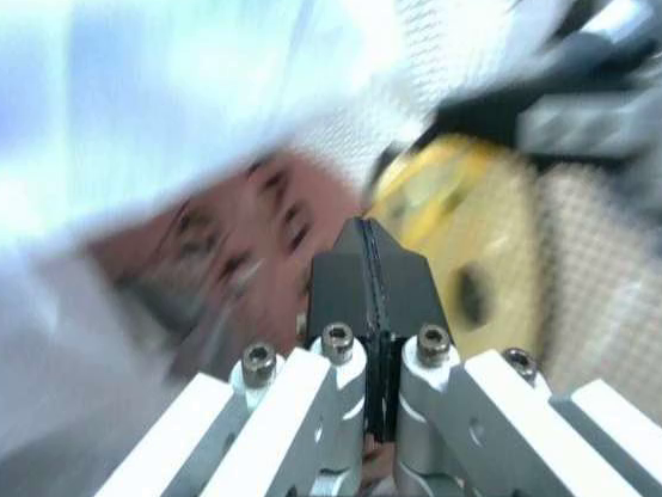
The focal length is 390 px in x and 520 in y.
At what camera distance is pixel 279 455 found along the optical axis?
0.063 meters

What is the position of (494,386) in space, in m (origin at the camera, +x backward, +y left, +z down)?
(-0.072, -0.030, 0.019)

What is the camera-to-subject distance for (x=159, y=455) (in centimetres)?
6.5

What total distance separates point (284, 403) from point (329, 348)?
0.066 ft

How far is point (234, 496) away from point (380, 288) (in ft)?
0.210

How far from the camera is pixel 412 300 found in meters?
0.110

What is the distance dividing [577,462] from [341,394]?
45mm

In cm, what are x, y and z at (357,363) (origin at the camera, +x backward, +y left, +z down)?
(-9.1, -0.6, 2.0)

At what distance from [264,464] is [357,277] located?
0.195ft

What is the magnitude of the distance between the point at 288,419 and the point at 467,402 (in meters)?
0.035

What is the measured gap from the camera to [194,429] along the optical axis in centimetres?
7.0

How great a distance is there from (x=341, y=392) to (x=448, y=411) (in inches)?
0.92

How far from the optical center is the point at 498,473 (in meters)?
0.071

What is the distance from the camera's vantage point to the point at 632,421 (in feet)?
0.224

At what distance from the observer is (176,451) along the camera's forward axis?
0.216 ft

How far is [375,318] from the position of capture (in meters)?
0.103

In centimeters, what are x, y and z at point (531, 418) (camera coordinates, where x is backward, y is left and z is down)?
(-6.5, -3.4, 2.1)

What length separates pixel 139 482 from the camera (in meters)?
0.061
